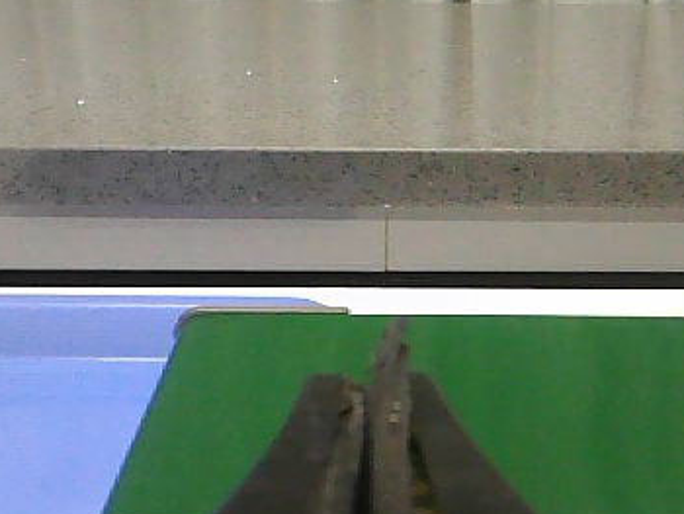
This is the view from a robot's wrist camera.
The z-distance from the camera to the point at (290, 239) is 0.632 m.
From where the picture was taken, the point at (569, 149) is about 0.599 m away.
The range from the camera to the point at (290, 143) is 0.610 m.
As far as I can tell, the point at (327, 473) is 0.092 m from the camera.
